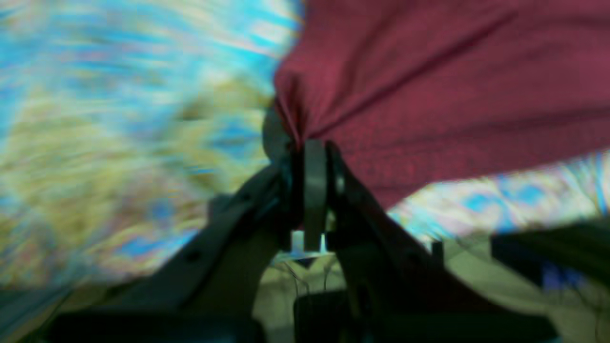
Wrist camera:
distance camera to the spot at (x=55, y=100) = 0.172 m.
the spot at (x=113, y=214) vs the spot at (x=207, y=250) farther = The spot at (x=113, y=214).
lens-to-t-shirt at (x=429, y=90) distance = 0.173 m.
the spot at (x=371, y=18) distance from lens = 0.174 m.
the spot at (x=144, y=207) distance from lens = 0.182 m.
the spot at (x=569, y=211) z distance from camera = 0.193 m.
